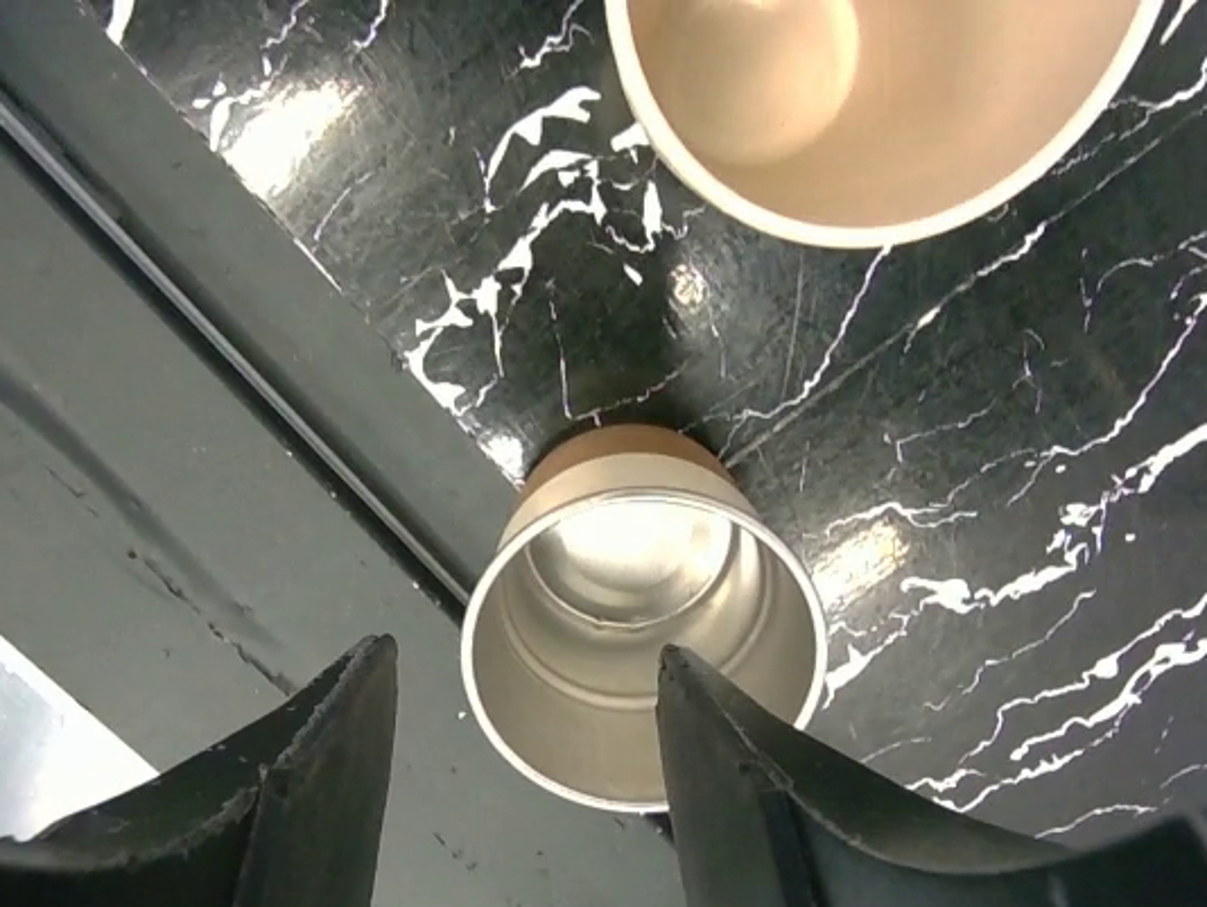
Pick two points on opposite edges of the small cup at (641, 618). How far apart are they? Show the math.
Real size: about 7.6 cm
Opposite edges: (491, 741), (759, 522)
Apparent size = sqrt((759 - 491)^2 + (741 - 522)^2) = 346 px
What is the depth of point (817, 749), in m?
0.10
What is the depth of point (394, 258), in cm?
24.2
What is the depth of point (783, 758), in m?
0.09
